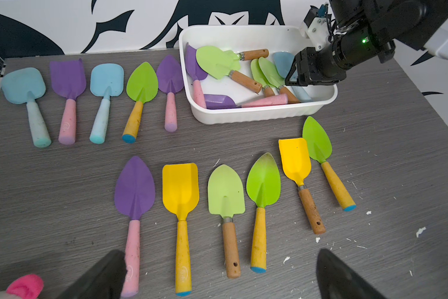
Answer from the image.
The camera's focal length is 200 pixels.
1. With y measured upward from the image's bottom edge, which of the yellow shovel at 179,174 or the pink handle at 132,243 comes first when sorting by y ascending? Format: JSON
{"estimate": "the pink handle"}
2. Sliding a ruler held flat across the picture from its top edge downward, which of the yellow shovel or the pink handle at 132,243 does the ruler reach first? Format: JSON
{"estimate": "the yellow shovel"}
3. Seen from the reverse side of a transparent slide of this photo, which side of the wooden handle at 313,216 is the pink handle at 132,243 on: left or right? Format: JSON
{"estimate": "right"}
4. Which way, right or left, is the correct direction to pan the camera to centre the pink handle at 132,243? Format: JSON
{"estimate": "left"}
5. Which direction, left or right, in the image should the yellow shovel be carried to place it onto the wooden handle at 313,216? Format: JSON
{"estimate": "right"}
